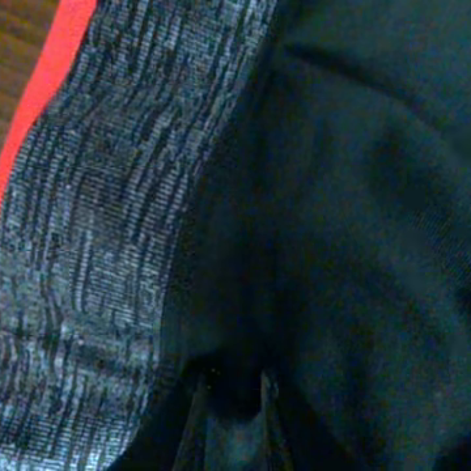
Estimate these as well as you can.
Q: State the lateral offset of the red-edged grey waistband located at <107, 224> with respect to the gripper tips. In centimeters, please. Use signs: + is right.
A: -2.8
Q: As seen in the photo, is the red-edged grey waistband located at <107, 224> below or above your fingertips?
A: above
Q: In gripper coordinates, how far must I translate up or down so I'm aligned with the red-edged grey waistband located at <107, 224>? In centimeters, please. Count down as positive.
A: -3.4
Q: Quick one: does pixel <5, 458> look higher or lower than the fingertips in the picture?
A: lower
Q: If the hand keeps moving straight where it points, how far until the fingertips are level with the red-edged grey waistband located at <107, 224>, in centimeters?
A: 1.3
